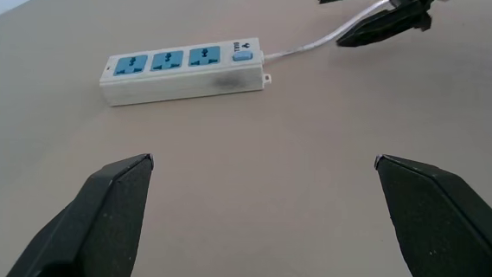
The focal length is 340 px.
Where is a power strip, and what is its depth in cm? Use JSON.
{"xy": [181, 71], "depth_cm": 35.3}
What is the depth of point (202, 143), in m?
0.32
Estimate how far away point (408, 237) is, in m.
0.09
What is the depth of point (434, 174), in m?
0.08
